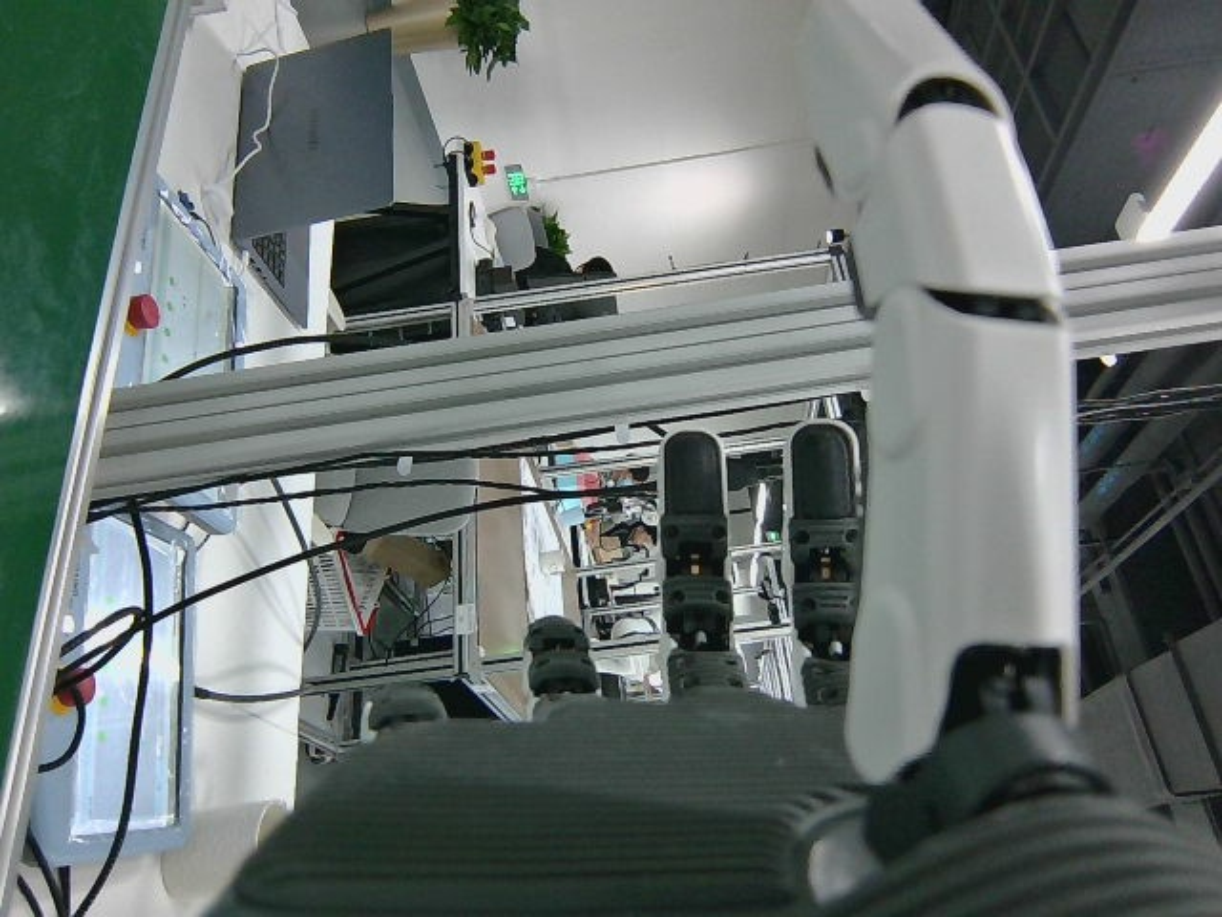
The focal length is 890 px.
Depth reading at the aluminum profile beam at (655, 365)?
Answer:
507 millimetres
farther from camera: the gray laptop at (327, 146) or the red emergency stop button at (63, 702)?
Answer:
the gray laptop
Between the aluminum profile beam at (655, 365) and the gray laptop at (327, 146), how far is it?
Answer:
885 millimetres
